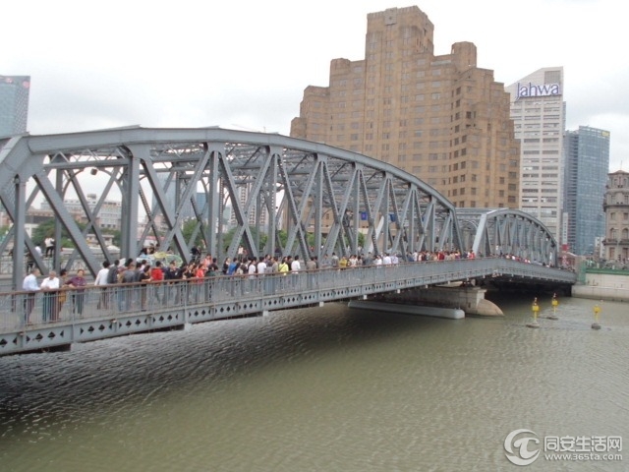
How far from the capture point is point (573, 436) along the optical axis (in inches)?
609

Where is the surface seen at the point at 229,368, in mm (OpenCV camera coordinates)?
(-3125, 4860, 20828)

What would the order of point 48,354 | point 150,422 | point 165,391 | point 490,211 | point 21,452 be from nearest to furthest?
point 21,452 < point 150,422 < point 165,391 < point 48,354 < point 490,211

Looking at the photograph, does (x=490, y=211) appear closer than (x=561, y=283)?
Yes

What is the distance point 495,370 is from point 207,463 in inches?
554

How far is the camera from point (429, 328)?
108ft

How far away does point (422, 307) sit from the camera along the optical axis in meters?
38.5

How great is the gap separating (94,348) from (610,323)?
33.0 metres

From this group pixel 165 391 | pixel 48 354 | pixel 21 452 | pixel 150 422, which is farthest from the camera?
pixel 48 354

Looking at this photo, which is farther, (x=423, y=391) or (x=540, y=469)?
(x=423, y=391)

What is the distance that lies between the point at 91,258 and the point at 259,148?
10075 mm

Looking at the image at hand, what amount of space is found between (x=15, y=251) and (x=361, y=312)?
2783cm

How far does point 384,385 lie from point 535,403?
4.91 m

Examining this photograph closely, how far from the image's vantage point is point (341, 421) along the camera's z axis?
15.9m

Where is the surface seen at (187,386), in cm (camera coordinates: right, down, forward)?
(-407, 483, 1812)

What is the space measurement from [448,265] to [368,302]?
8.41m

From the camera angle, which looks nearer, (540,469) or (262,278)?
(540,469)

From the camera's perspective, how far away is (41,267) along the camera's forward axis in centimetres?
1658

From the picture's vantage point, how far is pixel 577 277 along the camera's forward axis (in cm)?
6072

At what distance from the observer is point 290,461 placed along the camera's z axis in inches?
512

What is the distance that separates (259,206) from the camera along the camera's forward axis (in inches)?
1043

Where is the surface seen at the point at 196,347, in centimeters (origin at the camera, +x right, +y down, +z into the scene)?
(-503, 474, 2408)

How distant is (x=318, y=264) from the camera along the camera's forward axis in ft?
80.0
